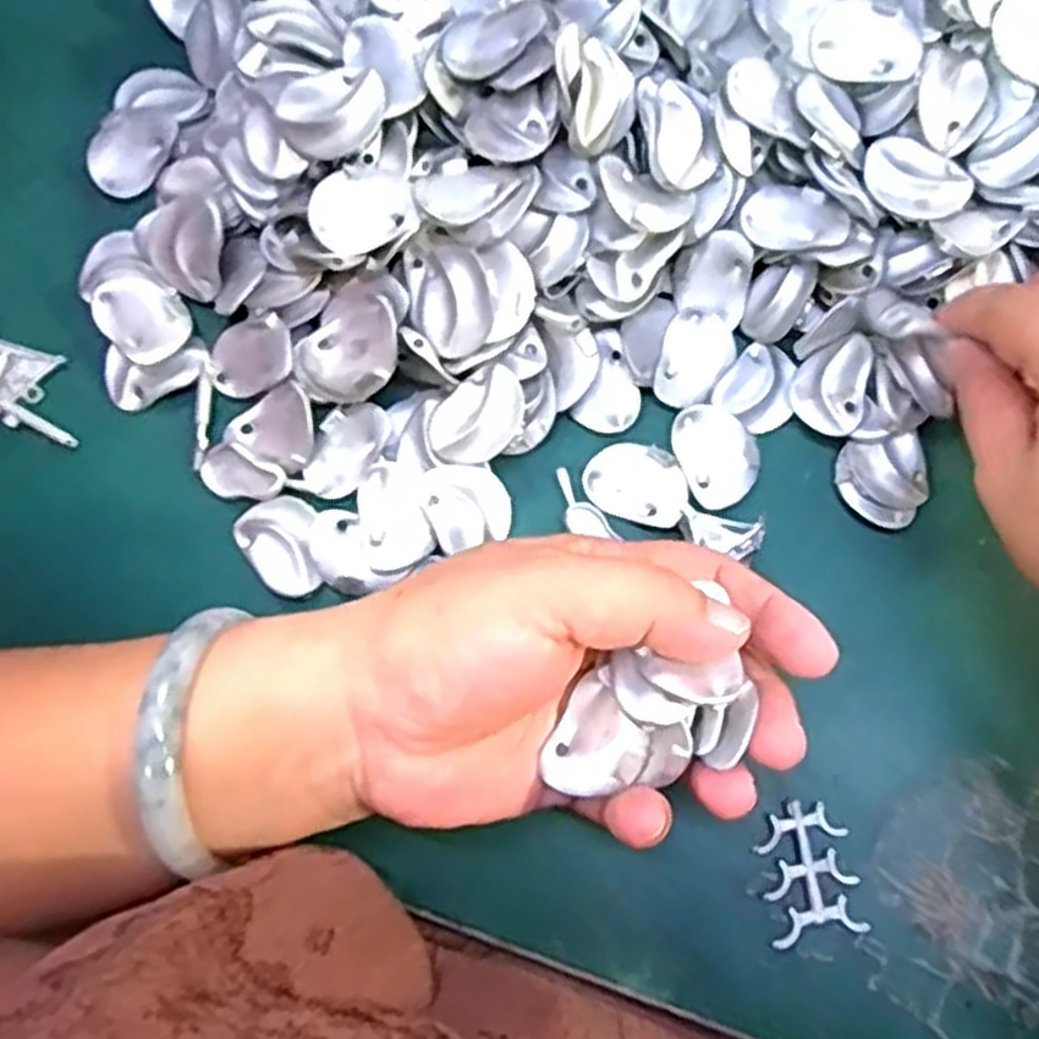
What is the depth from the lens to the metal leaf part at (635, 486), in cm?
31.5
